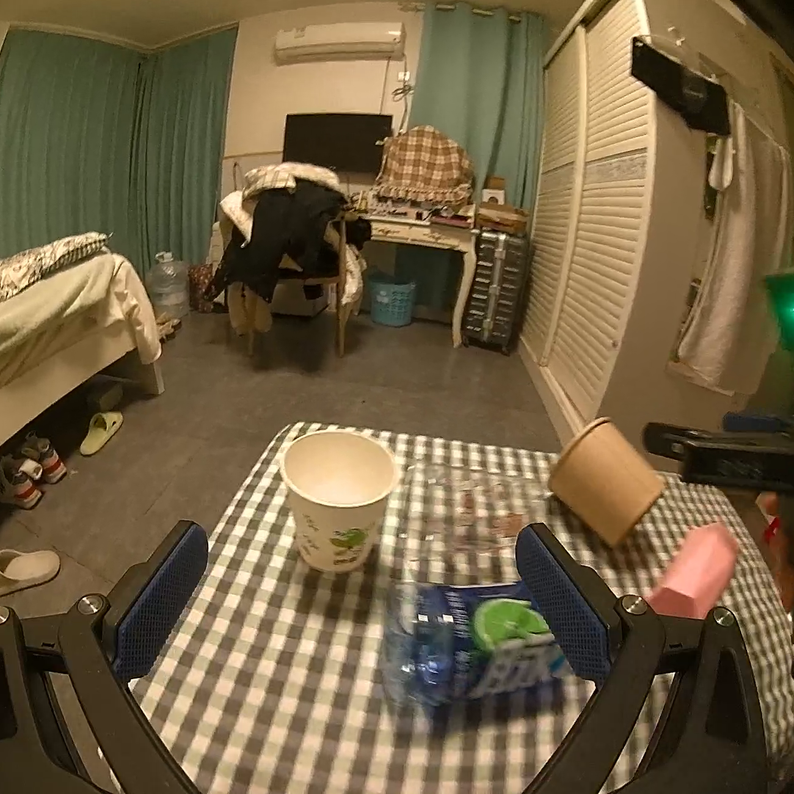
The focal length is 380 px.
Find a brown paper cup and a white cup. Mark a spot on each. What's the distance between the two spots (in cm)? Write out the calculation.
Brown paper cup: at (604, 480), depth ≈ 25.5 cm
White cup: at (339, 475), depth ≈ 24.2 cm
Offset across the image ≈ 21.0 cm
Depth offset = 25.5 - 24.2 = 1.3 cm
Straight-line distance = sqrt(offset across the image^2 + depth offset^2) = sqrt(21.0^2 + 1.3^2) = 21.0 cm
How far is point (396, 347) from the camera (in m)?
2.06
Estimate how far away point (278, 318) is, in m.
2.27
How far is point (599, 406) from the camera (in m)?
1.02
